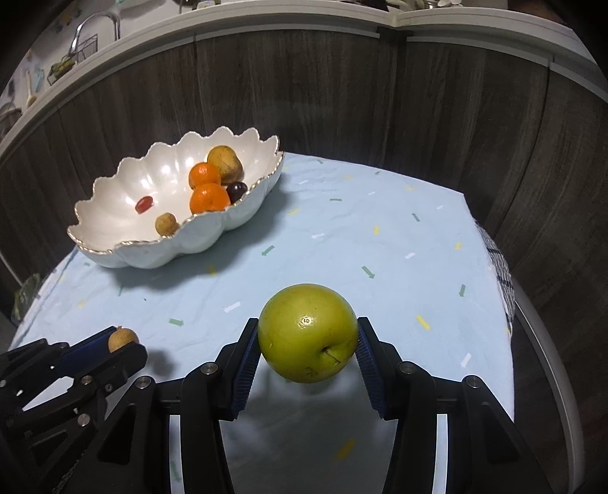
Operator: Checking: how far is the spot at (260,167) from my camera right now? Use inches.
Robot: Approx. 11.2 inches.
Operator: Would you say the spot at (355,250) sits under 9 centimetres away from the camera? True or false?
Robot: False.
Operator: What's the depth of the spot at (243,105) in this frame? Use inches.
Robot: Approx. 15.9 inches.
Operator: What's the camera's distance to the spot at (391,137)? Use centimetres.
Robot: Approx. 50.9 centimetres.
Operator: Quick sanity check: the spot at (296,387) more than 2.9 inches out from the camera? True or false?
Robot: True.
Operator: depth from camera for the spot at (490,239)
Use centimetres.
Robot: Approx. 24.2 centimetres.
